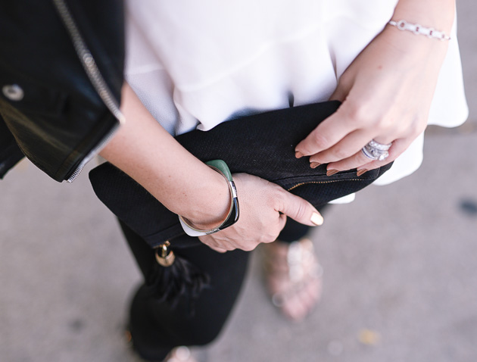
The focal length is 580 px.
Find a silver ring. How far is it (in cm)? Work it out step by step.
Pixel: (376, 151)
Edge pixels: (361, 150), (388, 152)
Apparent size = √((388 - 361)² + (152 - 150)²) = 27 px
True size ≈ 2.6 cm
Depth = focal length · true size / apparent size = 580 · 2.6 / 27 = 55.9 cm
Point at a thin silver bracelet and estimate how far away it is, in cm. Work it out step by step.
Pixel: (419, 29)
Edge pixels: (388, 23), (450, 38)
Apparent size = √((450 - 388)² + (38 - 23)²) = 64 px
True size ≈ 5.8 cm
Depth = focal length · true size / apparent size = 580 · 5.8 / 64 = 52.6 cm
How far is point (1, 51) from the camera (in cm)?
43.3
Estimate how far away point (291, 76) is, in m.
0.539
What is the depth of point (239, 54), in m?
0.501
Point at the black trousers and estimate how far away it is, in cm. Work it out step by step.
Pixel: (207, 307)
Edge pixels: (133, 337), (298, 223)
Apparent size = √((298 - 133)² + (337 - 223)²) = 201 px
True size ≈ 25.2 cm
Depth = focal length · true size / apparent size = 580 · 25.2 / 201 = 72.7 cm
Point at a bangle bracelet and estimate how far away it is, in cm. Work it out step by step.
Pixel: (232, 208)
Edge pixels: (202, 235), (229, 170)
Apparent size = √((229 - 202)² + (235 - 170)²) = 70 px
True size ≈ 6.9 cm
Depth = focal length · true size / apparent size = 580 · 6.9 / 70 = 57.2 cm
